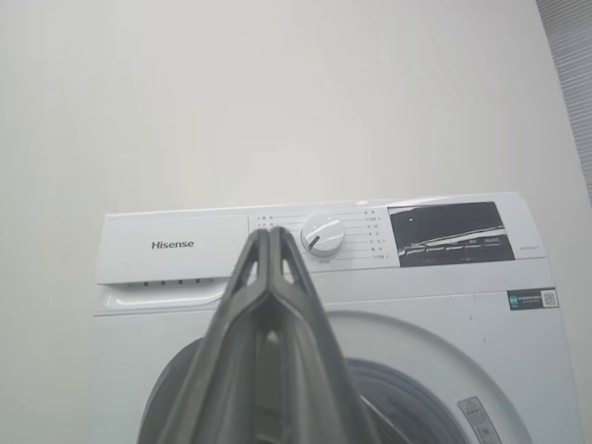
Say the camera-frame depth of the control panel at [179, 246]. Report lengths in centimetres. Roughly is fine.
I'd say 47 centimetres.

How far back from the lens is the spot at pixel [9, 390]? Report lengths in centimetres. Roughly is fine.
90 centimetres or so.

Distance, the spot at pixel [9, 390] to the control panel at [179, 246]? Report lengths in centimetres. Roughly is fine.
About 88 centimetres.

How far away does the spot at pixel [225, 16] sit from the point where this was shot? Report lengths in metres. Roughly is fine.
The spot at pixel [225, 16] sits about 1.12 metres away.

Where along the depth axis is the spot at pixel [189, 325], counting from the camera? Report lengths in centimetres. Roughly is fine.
Estimated at 44 centimetres.

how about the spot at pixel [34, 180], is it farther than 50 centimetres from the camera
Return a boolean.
true

